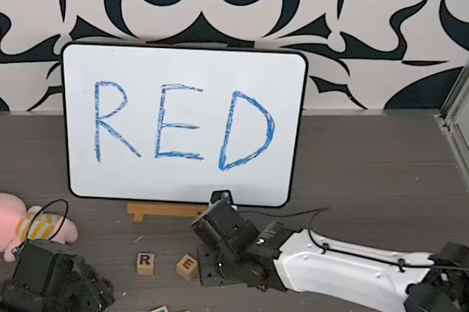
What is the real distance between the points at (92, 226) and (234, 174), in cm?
28.8
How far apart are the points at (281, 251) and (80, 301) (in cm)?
28.4
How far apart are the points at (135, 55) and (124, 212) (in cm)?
29.3
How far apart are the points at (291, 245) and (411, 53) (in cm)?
71.4
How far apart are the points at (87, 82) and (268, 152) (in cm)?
34.2
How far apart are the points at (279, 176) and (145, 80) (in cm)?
29.9
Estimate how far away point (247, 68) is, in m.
0.905
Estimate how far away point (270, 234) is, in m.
0.685
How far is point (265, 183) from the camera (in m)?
0.988
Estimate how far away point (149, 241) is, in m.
1.022
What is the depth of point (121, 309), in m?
0.941
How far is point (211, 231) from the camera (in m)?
0.736
